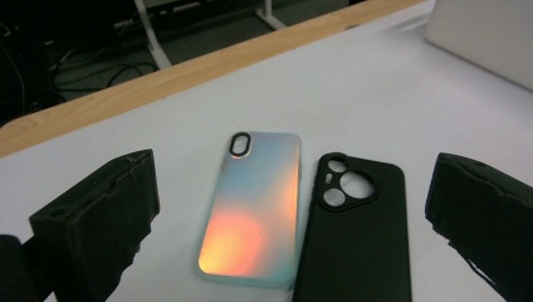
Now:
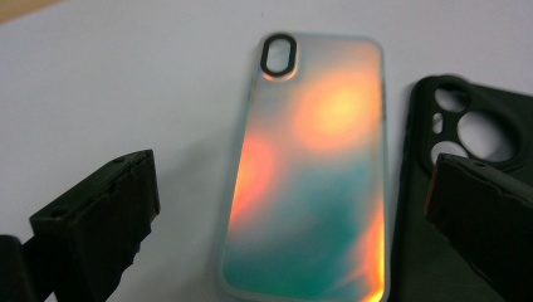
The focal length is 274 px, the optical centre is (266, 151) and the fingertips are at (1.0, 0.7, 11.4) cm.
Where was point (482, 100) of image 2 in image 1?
[354, 165]
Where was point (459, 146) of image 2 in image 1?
[340, 190]
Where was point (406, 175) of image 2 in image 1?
[311, 209]
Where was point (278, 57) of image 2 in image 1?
[240, 145]
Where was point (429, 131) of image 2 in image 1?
[323, 183]
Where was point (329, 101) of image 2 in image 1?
[268, 169]
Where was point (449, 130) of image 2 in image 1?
[335, 182]
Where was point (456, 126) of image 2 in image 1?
[340, 180]
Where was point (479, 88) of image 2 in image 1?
[353, 159]
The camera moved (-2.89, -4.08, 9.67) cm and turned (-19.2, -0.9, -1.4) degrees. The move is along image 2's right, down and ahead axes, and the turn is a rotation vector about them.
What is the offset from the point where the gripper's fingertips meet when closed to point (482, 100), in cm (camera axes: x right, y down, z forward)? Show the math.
Same point in image 1: (354, 165)
Lens distortion: small
With the camera's turn undone = (354, 165) rotated by (19.2, 0.9, 1.4) degrees = (363, 73)
Disparity in x = 363 - 482 = -119 px
Pixels from centre = 363 - 266 = 97 px
Depth = (focal length * move right - pixels from centre * move ahead) / disparity = (274 * (-2.89) - 97 * 9.67) / (-119) = (-791.86 - 937.99) / (-119) = -1729.85 / (-119) = 14.5 cm
Right of the camera: about 11.6 cm
Down from the camera: about -2.8 cm
Offset = (right, down, depth) - fingertips = (11.6, -2.8, 14.5) - (1.0, 0.7, 11.4) = (10.6, -3.5, 3.1) cm
Would the fingertips close on that exact spot? no
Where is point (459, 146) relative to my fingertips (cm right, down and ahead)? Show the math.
Same point in image 1: (340, 190)
Lens distortion: small
With the camera's turn undone = (340, 190) rotated by (19.2, 0.9, 1.4) degrees = (345, 99)
Disparity in x = 345 - 459 = -114 px
Pixels from centre = 345 - 266 = 79 px
Depth = (focal length * move right - pixels from centre * move ahead) / disparity = (274 * (-2.89) - 79 * 9.67) / (-114) = (-791.86 - 763.93) / (-114) = -1555.79 / (-114) = 13.6 cm
Right of the camera: about 9.7 cm
Down from the camera: about -0.2 cm
Offset = (right, down, depth) - fingertips = (9.7, -0.2, 13.6) - (1.0, 0.7, 11.4) = (8.7, -0.9, 2.2) cm
Would the fingertips close on that exact spot? no
